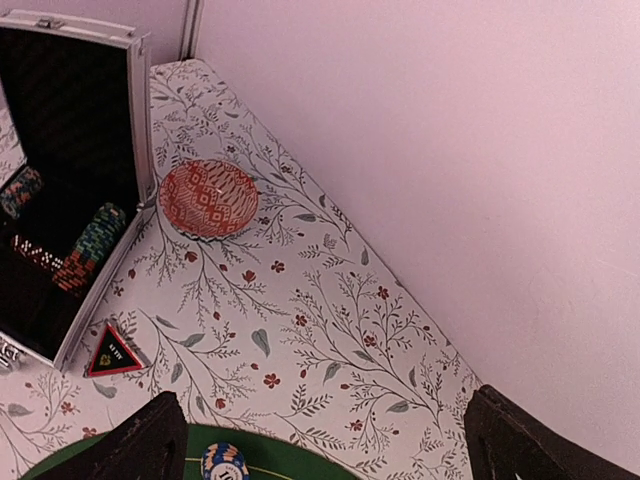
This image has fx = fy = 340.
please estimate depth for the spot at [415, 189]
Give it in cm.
40.0 centimetres
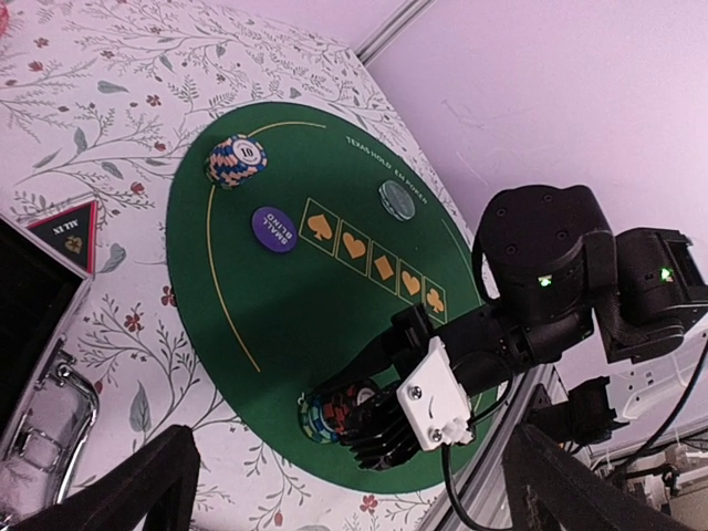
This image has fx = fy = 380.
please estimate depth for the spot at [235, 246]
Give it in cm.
30.1 centimetres
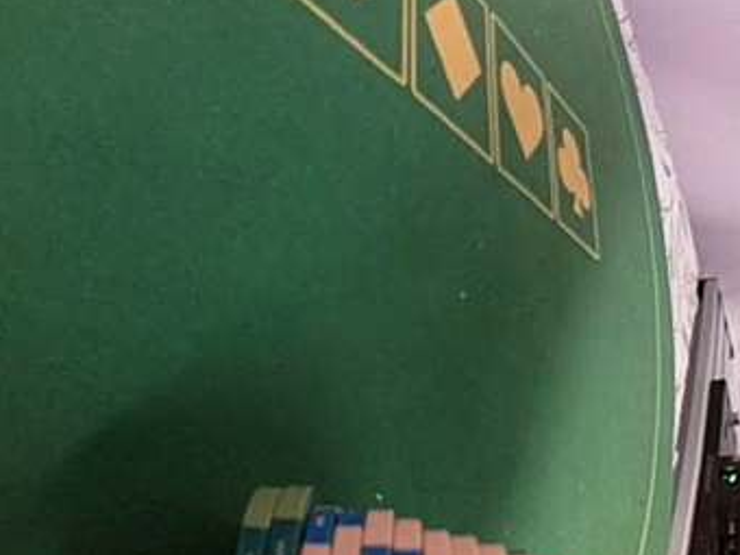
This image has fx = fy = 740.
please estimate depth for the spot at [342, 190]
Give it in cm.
13.7 centimetres
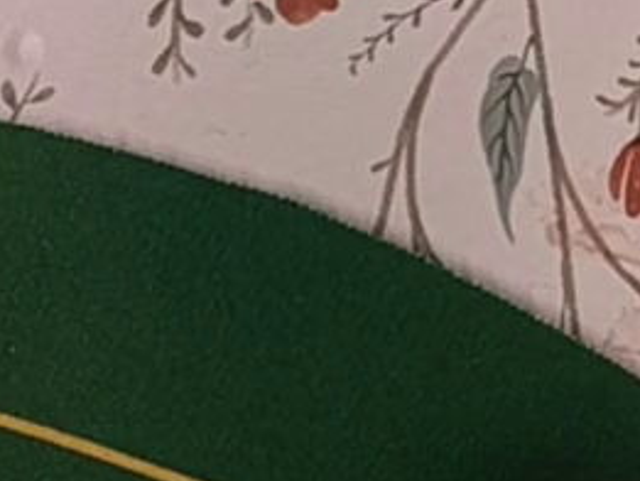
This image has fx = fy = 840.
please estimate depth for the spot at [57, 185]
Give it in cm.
10.1 centimetres
